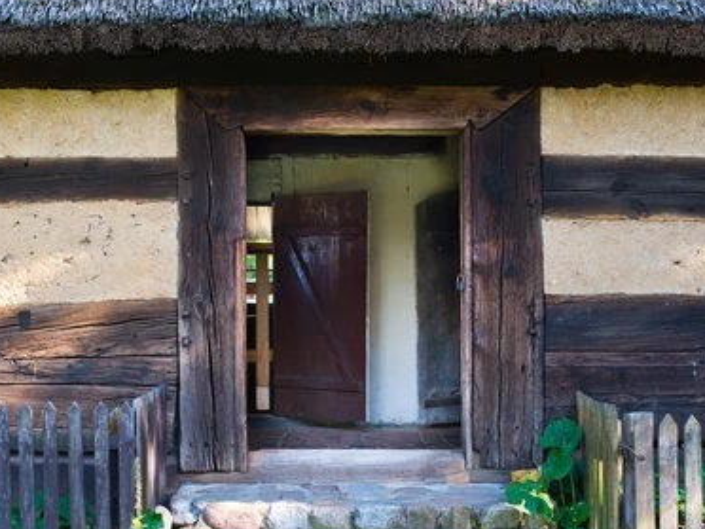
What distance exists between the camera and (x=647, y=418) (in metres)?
4.91

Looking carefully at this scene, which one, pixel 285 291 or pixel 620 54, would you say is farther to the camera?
pixel 285 291

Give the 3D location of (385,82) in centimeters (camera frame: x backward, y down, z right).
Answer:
(-614, -102, 19)

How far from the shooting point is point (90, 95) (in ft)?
20.0

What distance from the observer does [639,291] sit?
19.9 ft

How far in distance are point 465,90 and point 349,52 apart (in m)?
0.75

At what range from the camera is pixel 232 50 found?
6.01 meters

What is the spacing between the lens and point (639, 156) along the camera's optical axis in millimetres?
6094

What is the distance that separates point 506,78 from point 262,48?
142cm

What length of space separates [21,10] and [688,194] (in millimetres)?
3657

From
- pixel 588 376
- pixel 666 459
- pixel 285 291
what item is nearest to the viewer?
pixel 666 459

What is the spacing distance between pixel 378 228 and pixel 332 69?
129 inches

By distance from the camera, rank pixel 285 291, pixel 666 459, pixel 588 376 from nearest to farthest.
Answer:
pixel 666 459, pixel 588 376, pixel 285 291

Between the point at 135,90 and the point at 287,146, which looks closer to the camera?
the point at 135,90

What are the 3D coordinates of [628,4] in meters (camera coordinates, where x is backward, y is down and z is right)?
(-5.43, -1.28, 1.36)

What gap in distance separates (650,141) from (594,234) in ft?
2.01

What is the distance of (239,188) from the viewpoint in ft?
20.0

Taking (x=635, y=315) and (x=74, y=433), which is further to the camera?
(x=635, y=315)

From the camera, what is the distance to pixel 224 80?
241 inches

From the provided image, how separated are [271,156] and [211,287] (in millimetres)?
3511

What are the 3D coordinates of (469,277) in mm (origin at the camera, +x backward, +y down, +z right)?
(-6102, 74, 651)

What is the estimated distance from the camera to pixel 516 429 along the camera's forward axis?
606 cm

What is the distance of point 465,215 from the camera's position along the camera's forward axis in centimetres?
618
